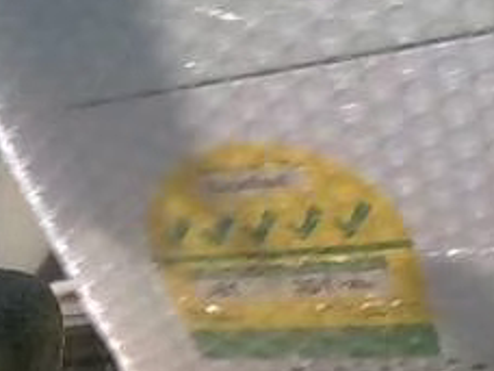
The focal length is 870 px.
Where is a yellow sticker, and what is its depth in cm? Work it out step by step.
Location: (287, 259)
Endpoints: (152, 250), (412, 250)
Size in pixels = 412 - 152 = 260 px
Actual size ≈ 8.1 cm
Distance = focal length * actual size / size in pixels = 870 * 8.1 / 260 = 27.1 cm
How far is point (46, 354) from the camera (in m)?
0.096
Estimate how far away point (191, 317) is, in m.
0.290
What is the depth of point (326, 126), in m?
0.225
